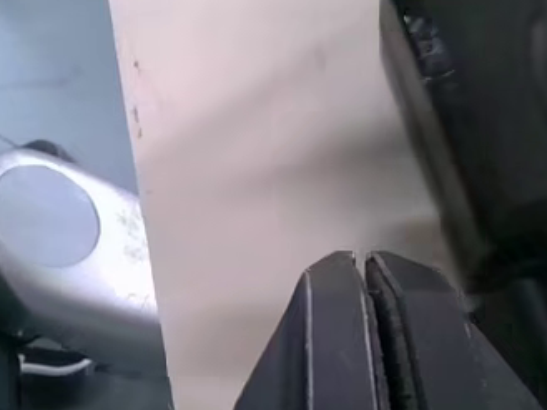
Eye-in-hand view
(1) Depth of the point at (273, 175) from the viewer in cm? No need to be exact. Format: JSON
Solution: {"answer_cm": 15}
(2) Which is nearer in depth, the point at (316, 224) or the point at (30, 294)? Format: JSON
Solution: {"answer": "point at (316, 224)"}
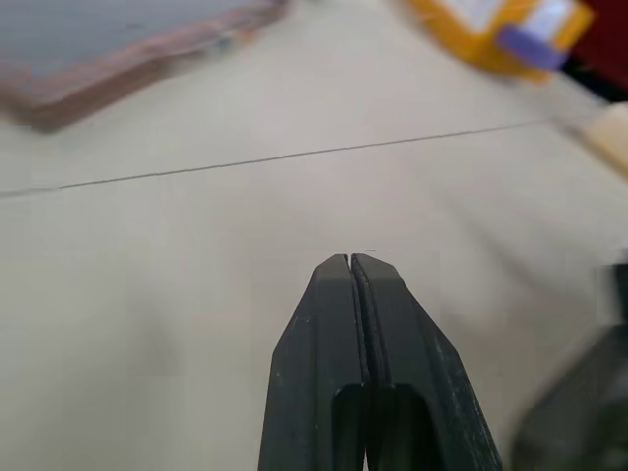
(3) Depth of the point at (624, 142) from the viewer in cm? No need to be exact. Format: JSON
Solution: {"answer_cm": 44}
(4) Which is nearer in depth, the point at (399, 303) or the point at (248, 161)? Format: JSON
Solution: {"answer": "point at (399, 303)"}
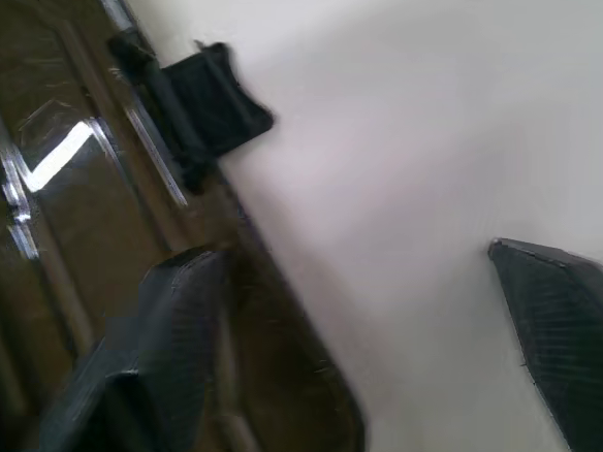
(5) Depth of the point at (59, 198) from the viewer in cm? No need to be exact. Format: JSON
Solution: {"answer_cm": 11}
(6) Which is nearer in depth, the point at (313, 106) or the point at (150, 410)? Format: JSON
Solution: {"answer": "point at (150, 410)"}
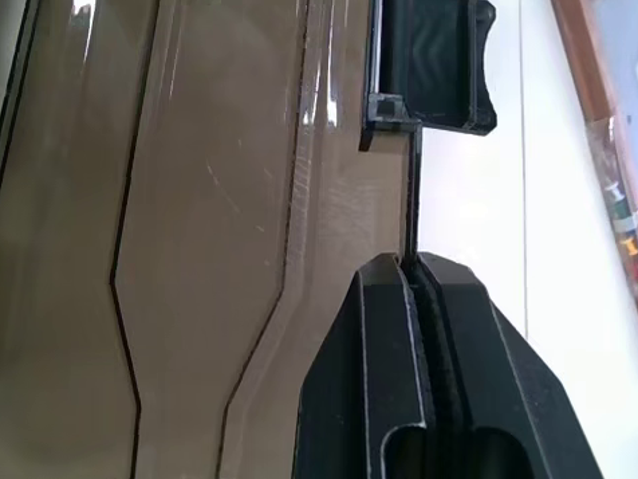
(7) Depth of the point at (176, 150) from the viewer in cm? No need to be exact. Format: JSON
Solution: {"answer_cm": 15}
